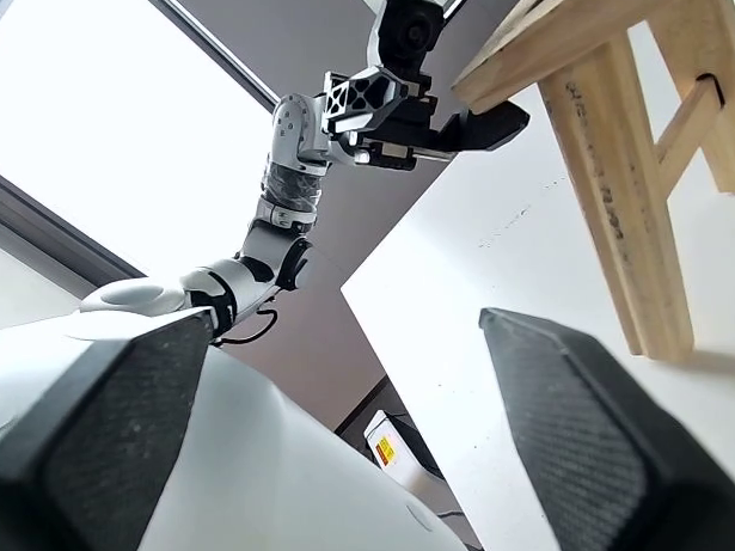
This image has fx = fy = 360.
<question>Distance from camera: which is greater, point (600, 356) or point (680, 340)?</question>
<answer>Point (680, 340).</answer>
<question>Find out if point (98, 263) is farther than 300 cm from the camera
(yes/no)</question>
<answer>No.</answer>
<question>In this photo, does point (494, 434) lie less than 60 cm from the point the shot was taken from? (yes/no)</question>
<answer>Yes.</answer>
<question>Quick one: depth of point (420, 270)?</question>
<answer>About 67.2 cm.</answer>
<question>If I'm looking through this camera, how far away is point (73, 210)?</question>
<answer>About 127.4 cm.</answer>
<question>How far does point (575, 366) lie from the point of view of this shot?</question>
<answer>About 6.3 cm.</answer>
